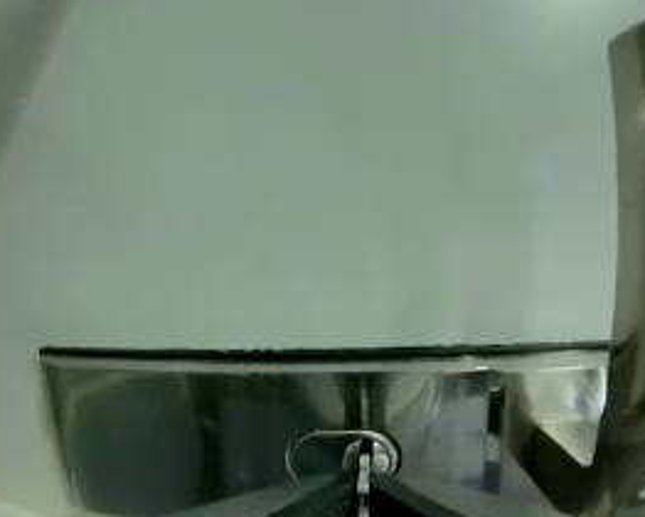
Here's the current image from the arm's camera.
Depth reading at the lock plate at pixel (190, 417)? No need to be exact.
Approximately 135 mm
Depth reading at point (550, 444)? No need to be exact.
Approximately 106 mm
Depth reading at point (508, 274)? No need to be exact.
Approximately 128 mm
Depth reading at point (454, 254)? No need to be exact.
Approximately 130 mm
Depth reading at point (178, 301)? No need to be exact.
Approximately 141 mm
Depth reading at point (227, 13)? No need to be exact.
Approximately 142 mm
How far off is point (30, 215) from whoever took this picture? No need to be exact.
Approximately 150 mm
